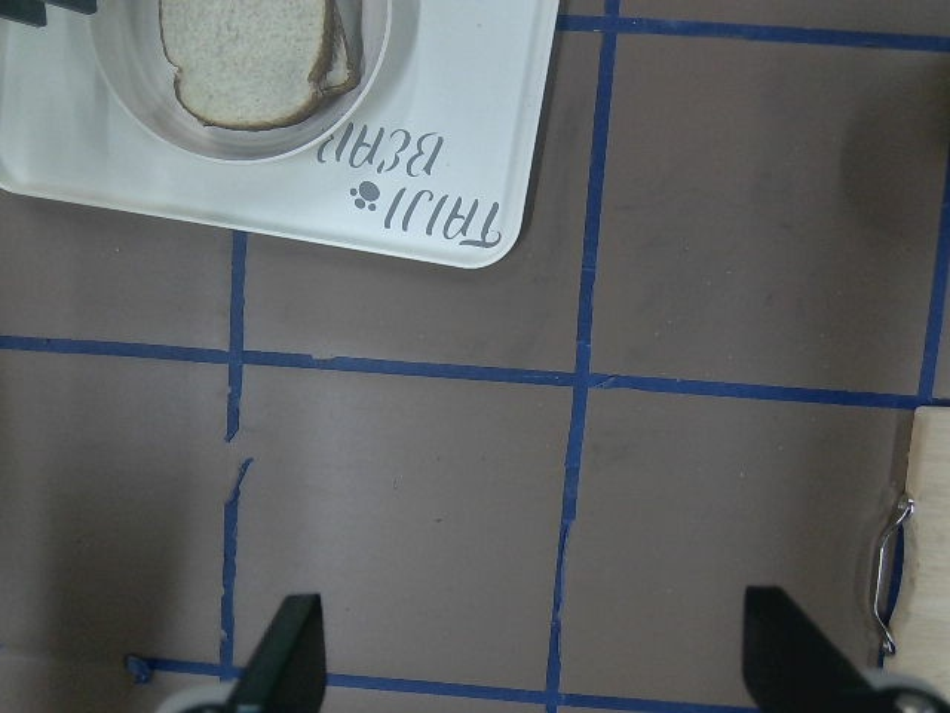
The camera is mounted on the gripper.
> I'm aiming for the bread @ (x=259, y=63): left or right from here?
Left.
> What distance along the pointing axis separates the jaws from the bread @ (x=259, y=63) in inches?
12.3in.
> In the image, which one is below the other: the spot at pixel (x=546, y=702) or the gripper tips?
The spot at pixel (x=546, y=702).
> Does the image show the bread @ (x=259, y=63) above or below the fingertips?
Above.
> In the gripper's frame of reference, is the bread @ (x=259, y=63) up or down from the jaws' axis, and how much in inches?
Up by 8.5in.
